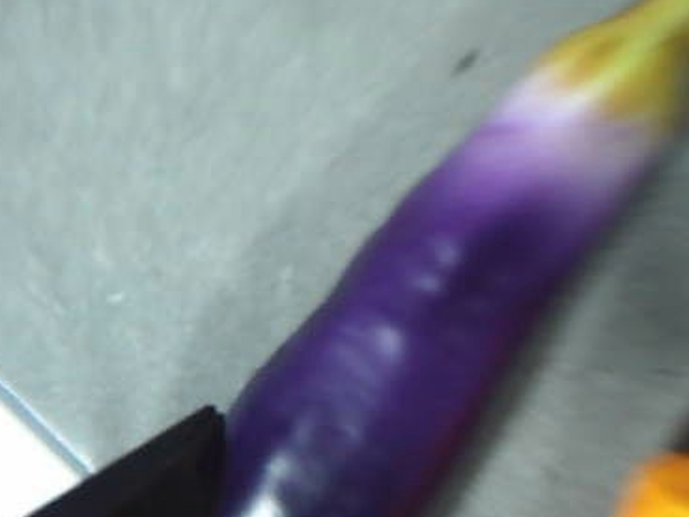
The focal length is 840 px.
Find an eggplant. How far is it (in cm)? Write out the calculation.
Location: (348, 428)
Edges: (350, 265), (504, 367)
Span in pixels = sqrt((504 - 350)**2 + (367 - 265)**2) = 185 px
Physical span ~ 4.2 cm
Depth = focal length * physical span / span in pixels = 840 * 4.2 / 185 = 19.1 cm
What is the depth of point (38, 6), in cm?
22.3
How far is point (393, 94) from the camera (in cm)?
20.1
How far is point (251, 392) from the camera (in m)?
0.195
